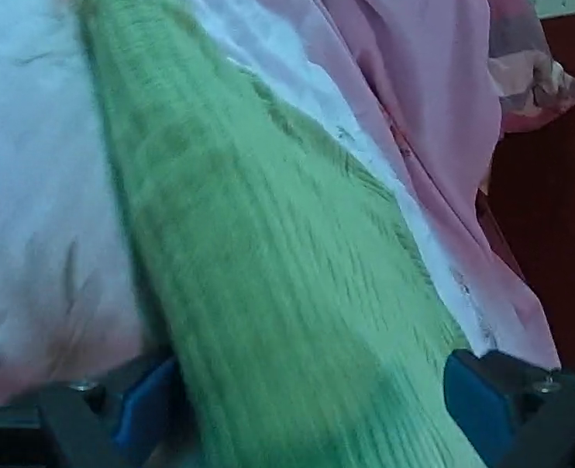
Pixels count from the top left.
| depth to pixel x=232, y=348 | 120 mm |
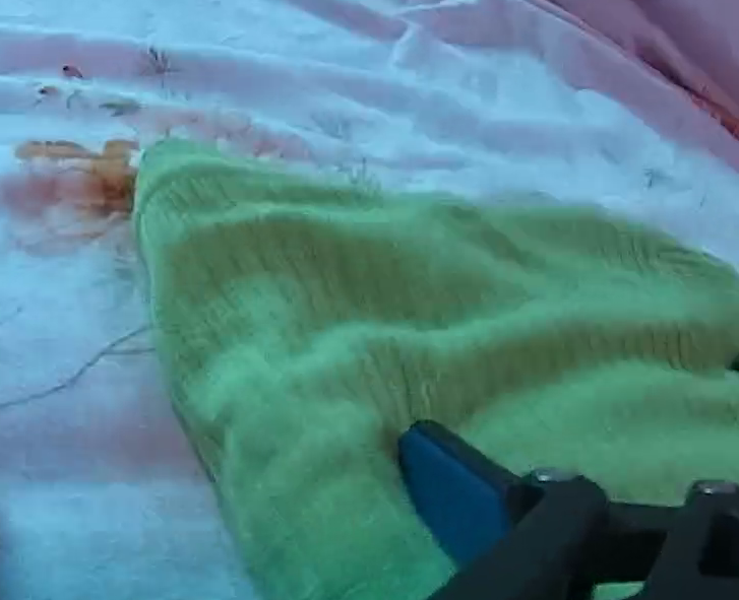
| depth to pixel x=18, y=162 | 198 mm |
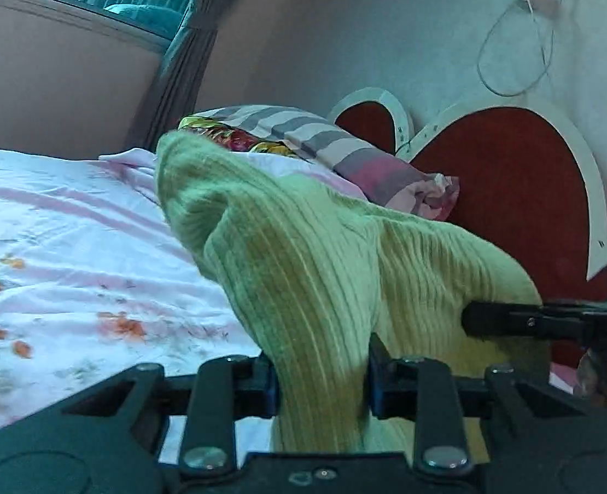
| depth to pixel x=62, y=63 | 1249 mm |
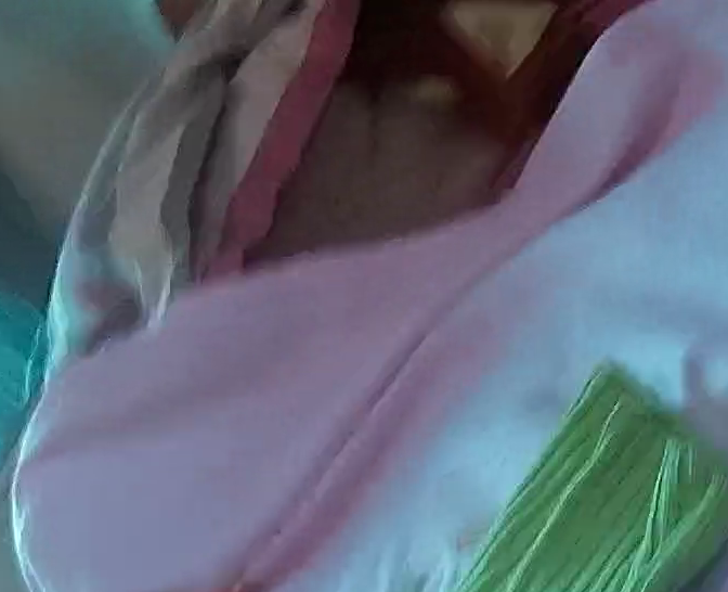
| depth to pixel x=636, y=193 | 247 mm |
